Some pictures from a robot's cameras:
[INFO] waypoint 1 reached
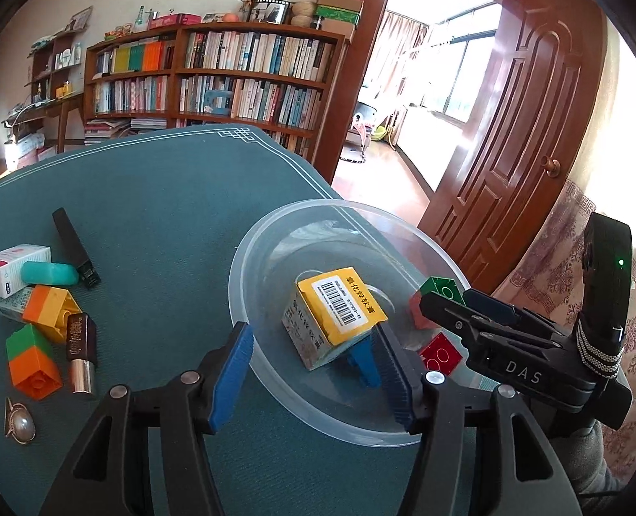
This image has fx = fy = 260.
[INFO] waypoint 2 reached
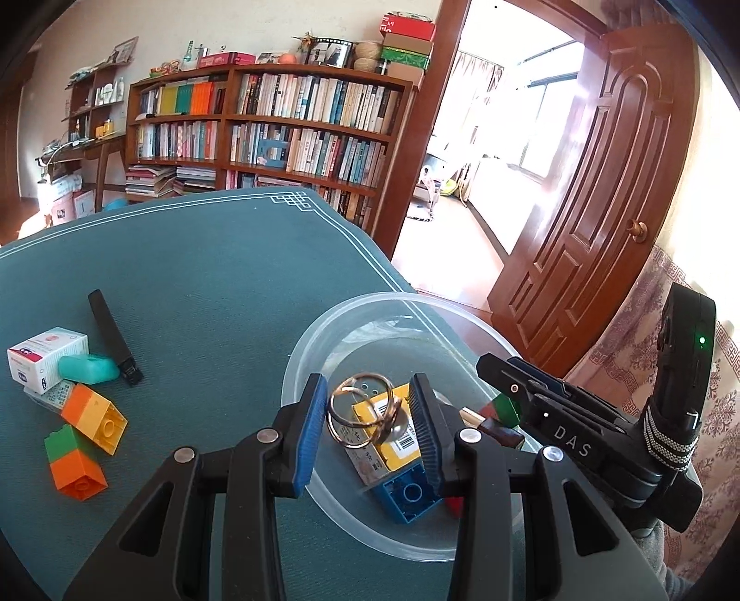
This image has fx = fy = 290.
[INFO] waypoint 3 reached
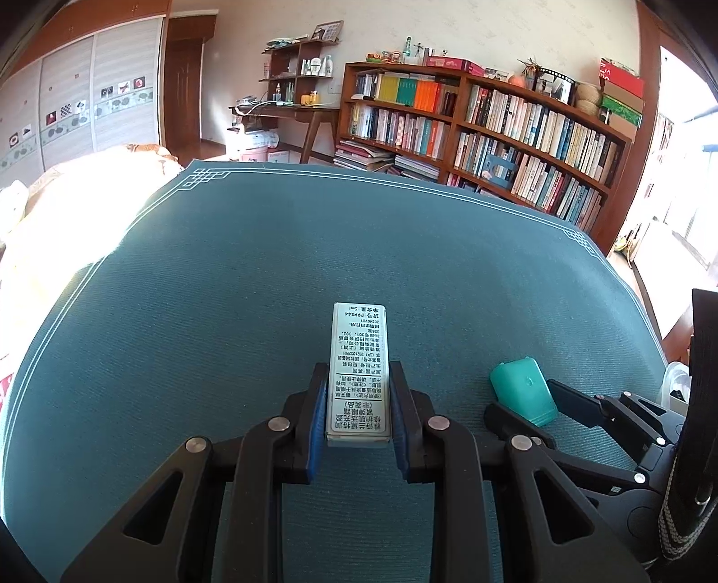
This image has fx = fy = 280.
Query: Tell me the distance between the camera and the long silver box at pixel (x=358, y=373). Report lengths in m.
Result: 0.106 meters.
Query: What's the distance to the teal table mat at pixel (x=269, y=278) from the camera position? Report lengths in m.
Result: 0.208 meters.
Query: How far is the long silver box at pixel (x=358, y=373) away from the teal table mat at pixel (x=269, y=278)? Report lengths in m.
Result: 0.131 meters.
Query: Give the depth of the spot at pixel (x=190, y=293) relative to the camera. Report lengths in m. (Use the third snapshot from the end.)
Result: 0.180 meters.
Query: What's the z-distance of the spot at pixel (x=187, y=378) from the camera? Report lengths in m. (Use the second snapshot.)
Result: 0.183 meters.
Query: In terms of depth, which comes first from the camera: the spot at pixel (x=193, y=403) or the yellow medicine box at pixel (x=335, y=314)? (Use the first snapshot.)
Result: The spot at pixel (x=193, y=403).
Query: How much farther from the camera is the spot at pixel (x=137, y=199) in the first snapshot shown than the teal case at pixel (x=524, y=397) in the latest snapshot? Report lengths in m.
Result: 0.098 meters.
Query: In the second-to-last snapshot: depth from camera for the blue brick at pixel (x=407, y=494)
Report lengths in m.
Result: 0.148 meters.
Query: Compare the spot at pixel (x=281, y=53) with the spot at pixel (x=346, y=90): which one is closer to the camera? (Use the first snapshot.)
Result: The spot at pixel (x=281, y=53).
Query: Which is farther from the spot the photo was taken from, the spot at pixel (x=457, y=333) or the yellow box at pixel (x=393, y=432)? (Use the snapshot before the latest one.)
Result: The spot at pixel (x=457, y=333).
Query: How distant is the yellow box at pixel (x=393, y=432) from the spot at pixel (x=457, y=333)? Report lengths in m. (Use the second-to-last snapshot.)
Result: 0.157 meters.
